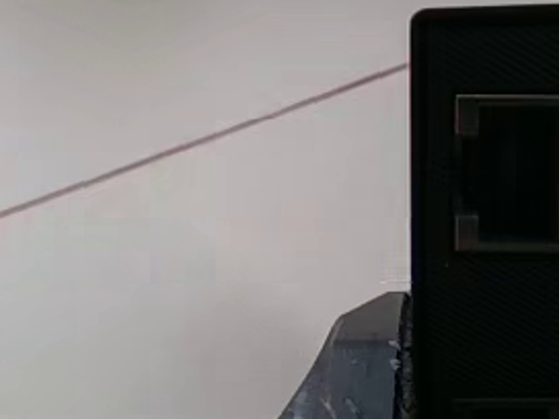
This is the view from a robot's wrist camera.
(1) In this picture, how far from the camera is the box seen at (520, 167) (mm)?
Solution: It's 73 mm away.
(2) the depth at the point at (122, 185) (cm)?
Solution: Maybe 22.6 cm.
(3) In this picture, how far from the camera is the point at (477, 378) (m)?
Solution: About 0.075 m.
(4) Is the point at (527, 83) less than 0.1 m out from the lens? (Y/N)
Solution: Y.
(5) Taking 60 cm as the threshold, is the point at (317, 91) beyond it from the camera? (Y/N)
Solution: N.
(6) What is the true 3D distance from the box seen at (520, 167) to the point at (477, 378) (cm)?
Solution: Somewhere around 2.1 cm.
